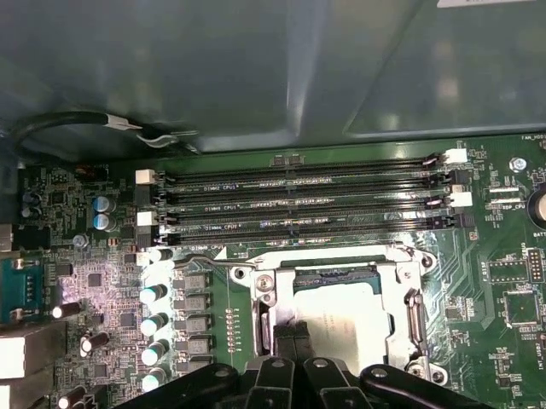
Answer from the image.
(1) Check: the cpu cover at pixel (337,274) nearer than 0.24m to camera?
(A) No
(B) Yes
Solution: B
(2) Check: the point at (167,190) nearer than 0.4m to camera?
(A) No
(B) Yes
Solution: B
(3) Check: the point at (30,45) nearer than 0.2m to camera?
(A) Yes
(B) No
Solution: A
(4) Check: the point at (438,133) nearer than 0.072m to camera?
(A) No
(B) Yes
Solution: A
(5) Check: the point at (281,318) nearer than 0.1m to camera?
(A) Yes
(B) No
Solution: B
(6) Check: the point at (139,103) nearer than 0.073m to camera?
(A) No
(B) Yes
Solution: A
